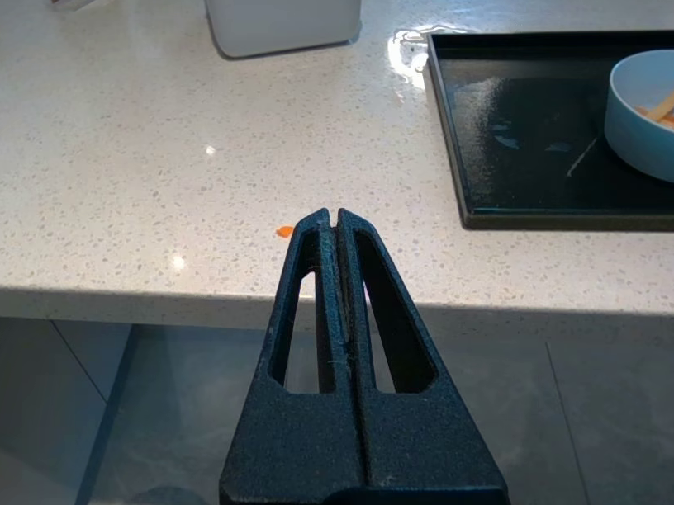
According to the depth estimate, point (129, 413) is 1.109 m from the camera.
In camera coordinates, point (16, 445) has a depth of 0.691 m.
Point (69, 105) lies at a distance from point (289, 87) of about 0.198 m.
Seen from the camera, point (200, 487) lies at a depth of 1.024 m.
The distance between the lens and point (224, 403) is 1.133 m.
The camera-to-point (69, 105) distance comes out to 0.461 m.
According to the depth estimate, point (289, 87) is 0.487 m from the camera.
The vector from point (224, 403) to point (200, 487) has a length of 0.176 m.
